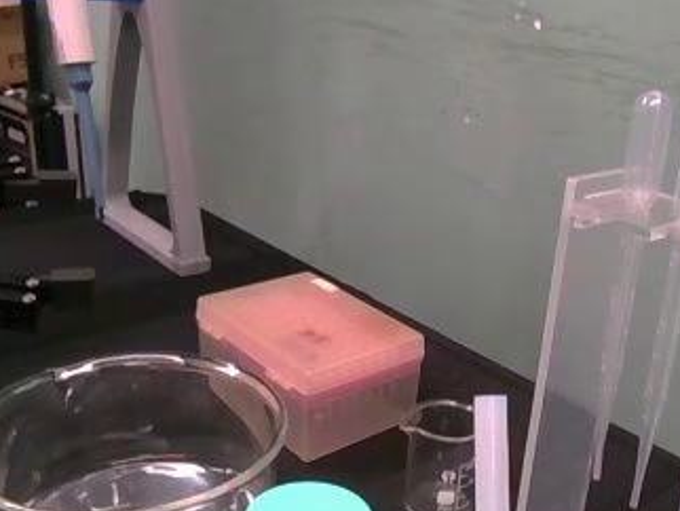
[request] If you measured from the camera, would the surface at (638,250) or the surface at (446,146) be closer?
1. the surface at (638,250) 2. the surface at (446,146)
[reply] 1. the surface at (638,250)
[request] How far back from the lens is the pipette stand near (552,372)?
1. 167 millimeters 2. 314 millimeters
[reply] 2. 314 millimeters
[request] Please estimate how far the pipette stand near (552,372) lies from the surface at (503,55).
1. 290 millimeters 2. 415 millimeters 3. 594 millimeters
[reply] 3. 594 millimeters
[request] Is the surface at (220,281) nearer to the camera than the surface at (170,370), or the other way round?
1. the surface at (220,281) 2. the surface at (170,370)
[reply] 2. the surface at (170,370)
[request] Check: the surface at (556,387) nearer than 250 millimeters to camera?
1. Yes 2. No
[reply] 2. No
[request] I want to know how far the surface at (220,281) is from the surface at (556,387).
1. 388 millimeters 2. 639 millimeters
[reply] 1. 388 millimeters
